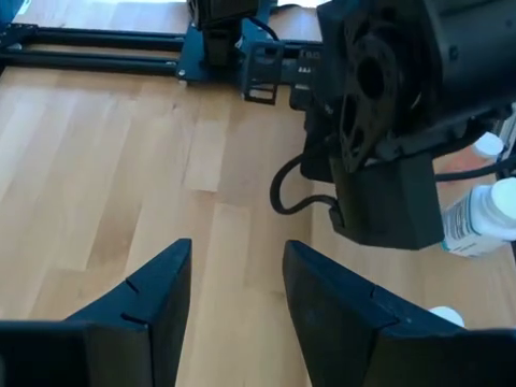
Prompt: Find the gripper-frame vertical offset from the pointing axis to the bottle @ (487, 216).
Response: 0.063 meters down.

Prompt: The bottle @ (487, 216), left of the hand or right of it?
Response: Right.

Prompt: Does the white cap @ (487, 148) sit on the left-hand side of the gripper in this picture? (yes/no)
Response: No.

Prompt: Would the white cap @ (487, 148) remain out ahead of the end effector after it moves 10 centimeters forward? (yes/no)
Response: Yes.

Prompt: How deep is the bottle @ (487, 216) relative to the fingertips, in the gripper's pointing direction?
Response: Around 0.177 meters.

